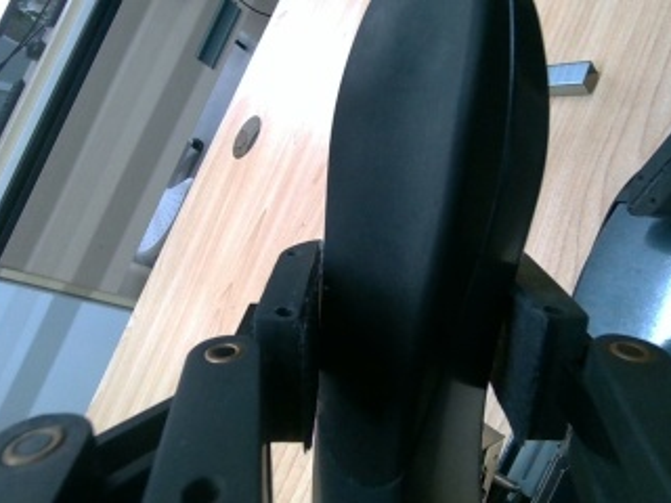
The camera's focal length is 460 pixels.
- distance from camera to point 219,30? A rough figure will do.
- About 58 inches
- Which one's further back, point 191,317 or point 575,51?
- Point 191,317
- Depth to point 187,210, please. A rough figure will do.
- About 21 inches
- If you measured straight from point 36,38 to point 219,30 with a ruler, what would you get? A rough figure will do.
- About 22 inches
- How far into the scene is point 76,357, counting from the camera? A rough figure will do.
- About 55 inches
